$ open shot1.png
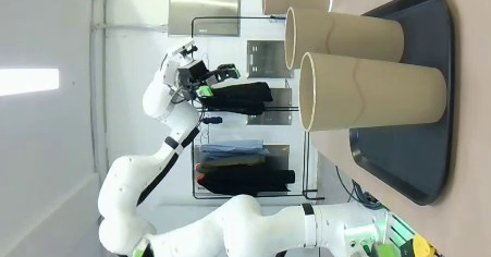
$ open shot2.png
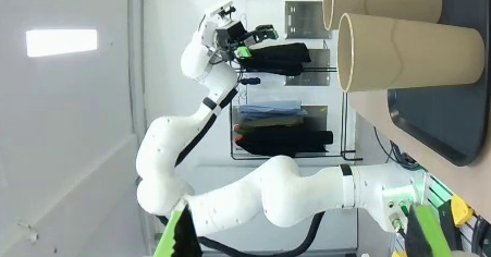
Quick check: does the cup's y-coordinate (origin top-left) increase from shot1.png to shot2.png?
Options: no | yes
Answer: no
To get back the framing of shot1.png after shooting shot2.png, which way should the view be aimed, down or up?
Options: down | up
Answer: up
